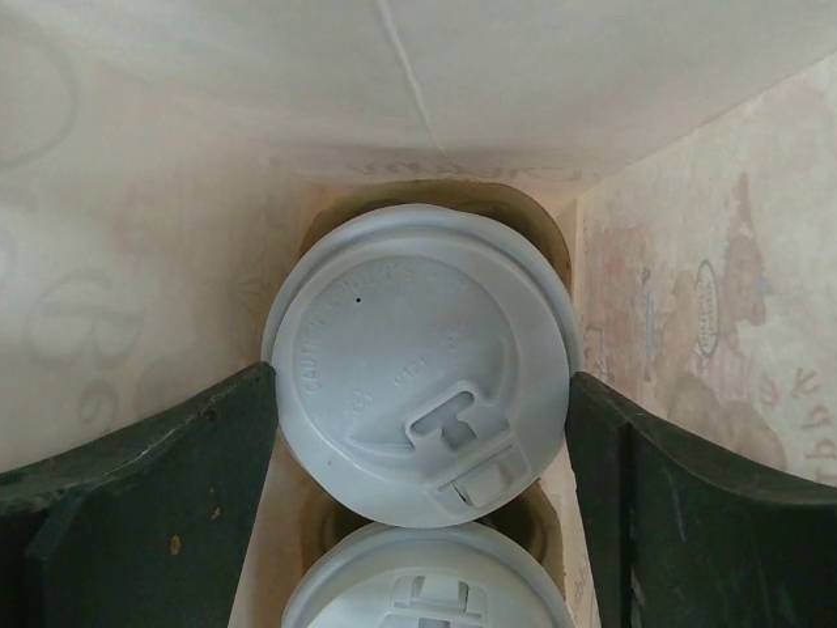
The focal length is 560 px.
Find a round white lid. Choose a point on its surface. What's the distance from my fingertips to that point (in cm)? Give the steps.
Where the fingertips would meet: at (419, 379), depth ≈ 14.9 cm
Round white lid: at (421, 352), depth ≈ 13.8 cm
Forward = object depth - fingertip depth = 13.8 - 14.9 = -1.1 cm
Right of the fingertips ≈ 0.1 cm
Down from the fingertips ≈ -0.8 cm
Total distance = sqrt(forward^2 + right^2 + down^2) = sqrt((-1.1)^2 + 0.1^2 + (-0.8)^2) = 1.4 cm
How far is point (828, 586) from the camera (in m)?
0.051
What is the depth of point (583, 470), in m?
0.126
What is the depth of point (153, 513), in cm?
8.6
